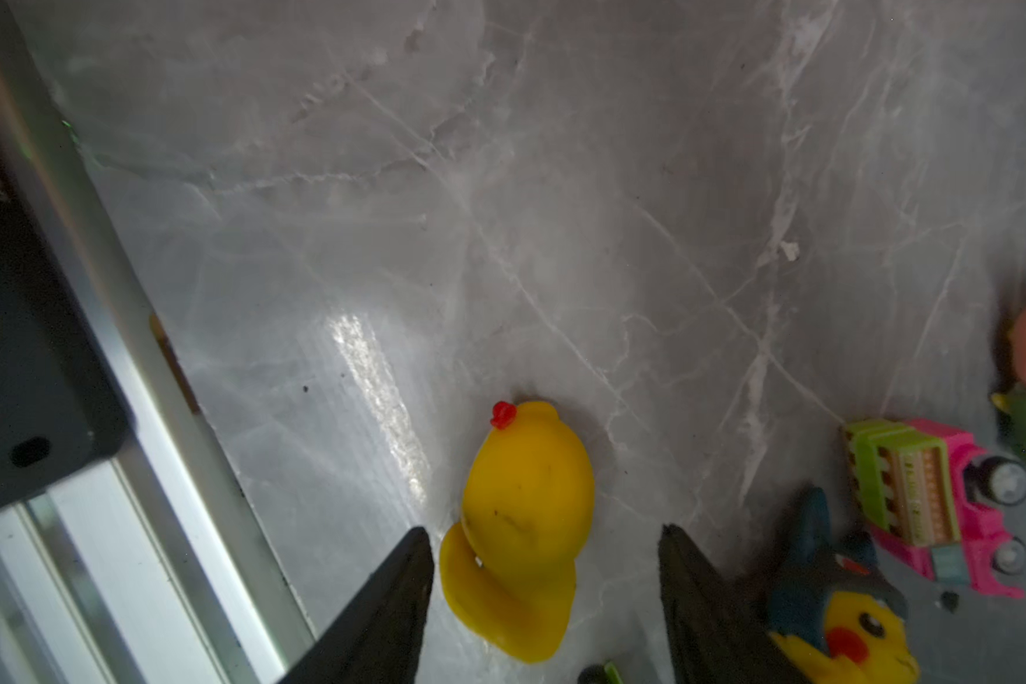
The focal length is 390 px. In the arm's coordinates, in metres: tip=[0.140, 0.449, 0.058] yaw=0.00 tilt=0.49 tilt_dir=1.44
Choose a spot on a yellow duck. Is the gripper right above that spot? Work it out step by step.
Yellow duck: at (524, 530)
Spot straight below the gripper: (539, 540)
Error right in the image ~ -0.004 m
Error up in the image ~ 0.003 m
Image right, in the arm's axes = (cos(yaw), sin(yaw)) = (cos(0.00), sin(0.00)) = (1.000, 0.000)
Image up, in the arm's axes = (-sin(yaw), cos(yaw)) = (0.000, 1.000)
Move = error right * image right + error up * image up = -0.004 * (1.000, 0.000) + 0.003 * (0.000, 1.000) = (-0.004, 0.003) m
New position = tip + move = (0.140, 0.449) + (-0.004, 0.003) = (0.136, 0.452) m
Length of the move = sqrt((-0.004)**2 + 0.003**2) = 0.005 m
Lined up (within 0.02 m)? 0.005 < 0.02, so yes
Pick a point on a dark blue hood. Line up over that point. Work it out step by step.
Dark blue hood: at (798, 593)
Spot straight below the gripper: (539, 540)
Error right in the image ~ 0.079 m
Error up in the image ~ -0.025 m
Image right, in the arm's axes = (cos(yaw), sin(yaw)) = (cos(0.00), sin(0.00)) = (1.000, 0.000)
Image up, in the arm's axes = (-sin(yaw), cos(yaw)) = (0.000, 1.000)
Move = error right * image right + error up * image up = 0.079 * (1.000, 0.000) + (-0.025) * (0.000, 1.000) = (0.079, -0.025) m
New position = tip + move = (0.140, 0.449) + (0.079, -0.025) = (0.219, 0.424) m
Length of the move = sqrt(0.079**2 + (-0.025)**2) = 0.083 m
Lined up before the move (within 0.02 m)? 0.083 >= 0.02, so no
